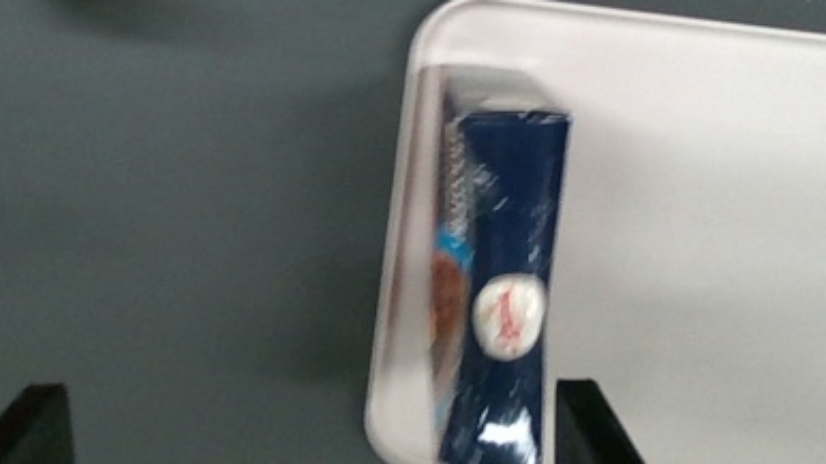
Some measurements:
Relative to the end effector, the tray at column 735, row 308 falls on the right.
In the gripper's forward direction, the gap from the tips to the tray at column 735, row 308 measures 25.5cm.
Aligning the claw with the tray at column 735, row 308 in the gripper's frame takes 20.5cm right and 9.1cm down.
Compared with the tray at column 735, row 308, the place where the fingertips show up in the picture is lower.
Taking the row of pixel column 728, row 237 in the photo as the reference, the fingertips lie below it.
